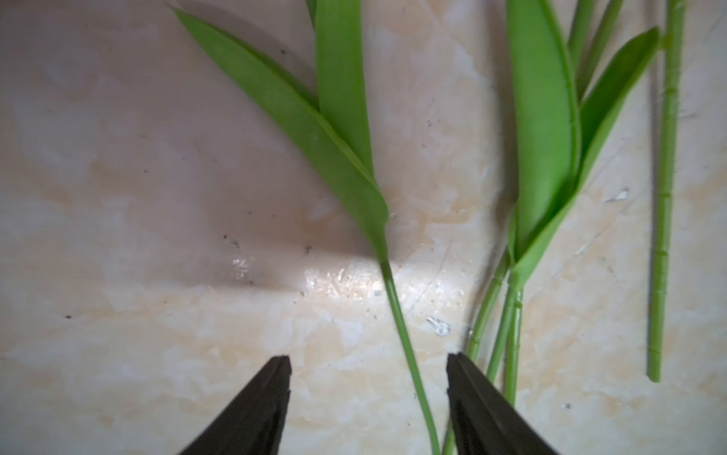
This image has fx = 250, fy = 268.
Estimate the true distance between the surface at 528,55 and the surface at 82,416. Report lengths in centimetres.
roughly 25.2cm

Estimate the true distance between the surface at 181,49 and the surface at 555,274. Report lengths in centimetres.
roughly 20.2cm

Estimate the true distance between the surface at 75,313 and the surface at 178,103. Report lengths in centimetres.
roughly 9.9cm

In this picture, how far from the camera is the surface at 197,241? Report lengths in centimetres.
roughly 11.1cm

What distance is the surface at 528,55 from the camera at? Report lengths in centimetres.
roughly 9.4cm

Estimate the distance from the camera to the surface at 82,416. Report lengths in centimetres.
roughly 12.7cm

